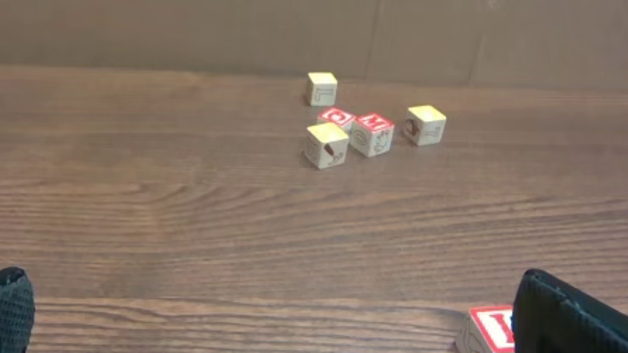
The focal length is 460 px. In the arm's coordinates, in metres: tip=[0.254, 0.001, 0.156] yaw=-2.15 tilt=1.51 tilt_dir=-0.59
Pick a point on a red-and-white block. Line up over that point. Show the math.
Red-and-white block: pixel (486, 345)
Where the gripper would land: below the image
Gap right in the image ≈ 0.131 m
Gap up in the image ≈ 0.092 m
Image right, in the arm's axes = (cos(yaw), sin(yaw)) = (cos(-2.15), sin(-2.15)) = (-0.547, -0.837)
Image up, in the arm's axes = (-sin(yaw), cos(yaw)) = (0.837, -0.547)
Move = gap right × image right + gap up × image up = 0.131 × (-0.547, -0.837) + 0.092 × (0.837, -0.547) = (0.005, -0.160) m
New position = tip + move = (0.254, 0.001) + (0.005, -0.160) = (0.259, -0.159) m
Length of the move = √(0.005² + (-0.160)²) = 0.160 m
Lined up before the move (within 0.02 m)? 0.160 ≥ 0.02, so no
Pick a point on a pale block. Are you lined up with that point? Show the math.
Pale block: pixel (370, 129)
Where the gripper would land: below the image
Gap right in the image ≈ 0.113 m
Gap up in the image ≈ 0.325 m
Image right, in the arm's axes = (cos(yaw), sin(yaw)) = (cos(-2.15), sin(-2.15)) = (-0.547, -0.837)
Image up, in the arm's axes = (-sin(yaw), cos(yaw)) = (0.837, -0.547)
Move = gap right × image right + gap up × image up = 0.113 × (-0.547, -0.837) + 0.325 × (0.837, -0.547) = (0.210, -0.272) m
New position = tip + move = (0.254, 0.001) + (0.210, -0.272) = (0.464, -0.271) m
Length of the move = √(0.210² + (-0.272)²) = 0.344 m
Lined up (within 0.02 m)? 0.344 ≥ 0.02, so no
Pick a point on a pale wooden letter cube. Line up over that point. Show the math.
Pale wooden letter cube: pixel (326, 140)
Where the gripper would land: below the image
Gap right in the image ≈ 0.067 m
Gap up in the image ≈ 0.300 m
Image right, in the arm's axes = (cos(yaw), sin(yaw)) = (cos(-2.15), sin(-2.15)) = (-0.547, -0.837)
Image up, in the arm's axes = (-sin(yaw), cos(yaw)) = (0.837, -0.547)
Move = gap right × image right + gap up × image up = 0.067 × (-0.547, -0.837) + 0.300 × (0.837, -0.547) = (0.214, -0.220) m
New position = tip + move = (0.254, 0.001) + (0.214, -0.220) = (0.468, -0.219) m
Length of the move = √(0.214² + (-0.220)²) = 0.307 m
Lined up before the move (within 0.02 m)? 0.307 ≥ 0.02, so no
